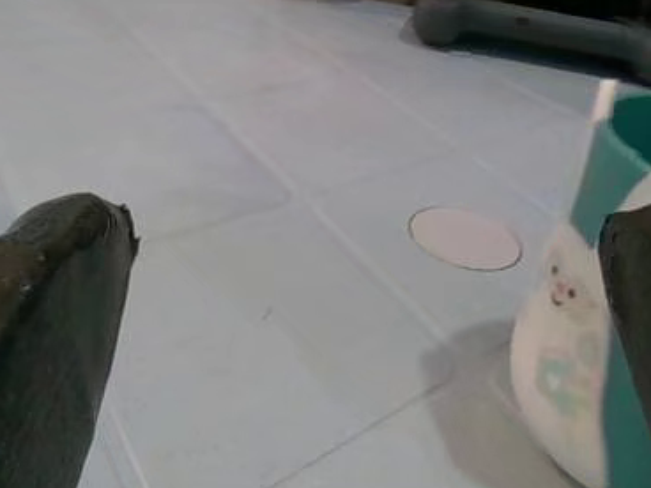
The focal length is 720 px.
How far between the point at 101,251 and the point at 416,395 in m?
0.145

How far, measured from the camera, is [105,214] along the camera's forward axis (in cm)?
9.1

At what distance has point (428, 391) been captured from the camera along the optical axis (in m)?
0.217

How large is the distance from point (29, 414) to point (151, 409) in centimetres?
13.0

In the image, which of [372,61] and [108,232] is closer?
[108,232]

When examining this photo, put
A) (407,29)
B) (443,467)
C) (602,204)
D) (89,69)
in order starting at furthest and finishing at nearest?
(407,29) > (89,69) > (443,467) > (602,204)

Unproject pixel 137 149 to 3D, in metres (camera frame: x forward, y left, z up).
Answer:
(0.313, 0.083, 0.042)

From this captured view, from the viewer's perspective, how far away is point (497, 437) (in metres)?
0.206

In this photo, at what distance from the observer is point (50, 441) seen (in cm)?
7.4

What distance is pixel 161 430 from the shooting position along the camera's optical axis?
0.189 m

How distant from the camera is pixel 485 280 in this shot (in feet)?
0.892

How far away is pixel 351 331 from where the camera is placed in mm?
235

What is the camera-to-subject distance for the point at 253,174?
0.312 meters

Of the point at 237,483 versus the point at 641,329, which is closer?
the point at 641,329

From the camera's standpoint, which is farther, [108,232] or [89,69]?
[89,69]

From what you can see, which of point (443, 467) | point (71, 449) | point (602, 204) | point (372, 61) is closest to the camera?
point (71, 449)

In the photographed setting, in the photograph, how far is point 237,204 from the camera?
0.288 metres

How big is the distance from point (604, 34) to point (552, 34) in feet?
0.116

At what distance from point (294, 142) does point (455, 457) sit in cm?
18.8

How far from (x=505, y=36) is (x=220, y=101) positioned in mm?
234

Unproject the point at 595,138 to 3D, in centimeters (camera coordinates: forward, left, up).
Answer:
(16.5, -6.3, 2.5)

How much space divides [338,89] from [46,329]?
1.169ft

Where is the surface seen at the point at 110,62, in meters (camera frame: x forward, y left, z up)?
(0.390, 0.120, 0.101)
